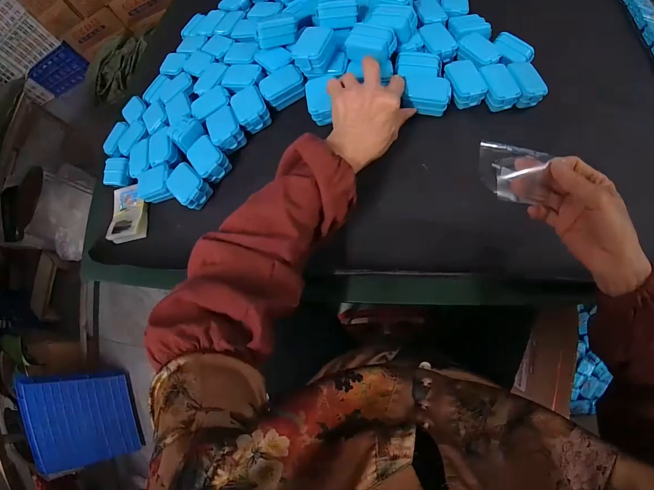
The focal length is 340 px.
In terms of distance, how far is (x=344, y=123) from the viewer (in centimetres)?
35.2

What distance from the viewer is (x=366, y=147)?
339 millimetres

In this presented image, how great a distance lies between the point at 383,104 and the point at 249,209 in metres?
0.18

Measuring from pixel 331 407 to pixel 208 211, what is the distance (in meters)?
0.33

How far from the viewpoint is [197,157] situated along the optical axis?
0.43 meters

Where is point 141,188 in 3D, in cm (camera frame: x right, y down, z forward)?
(-28.4, -8.3, 45.7)

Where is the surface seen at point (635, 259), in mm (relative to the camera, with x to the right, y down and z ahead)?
(242, 11, 190)

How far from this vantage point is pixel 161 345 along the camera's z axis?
0.784ft

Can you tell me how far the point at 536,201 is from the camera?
0.27m

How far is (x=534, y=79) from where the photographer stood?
352 millimetres

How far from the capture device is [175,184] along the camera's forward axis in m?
0.43

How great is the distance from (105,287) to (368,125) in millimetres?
1602

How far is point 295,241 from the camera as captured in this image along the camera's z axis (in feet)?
1.02

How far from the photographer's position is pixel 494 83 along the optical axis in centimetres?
36.3

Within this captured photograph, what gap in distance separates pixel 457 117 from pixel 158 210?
1.481 ft

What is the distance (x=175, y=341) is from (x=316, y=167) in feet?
0.62

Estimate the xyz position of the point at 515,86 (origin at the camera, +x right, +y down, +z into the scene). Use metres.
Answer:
(0.229, -0.208, 0.354)
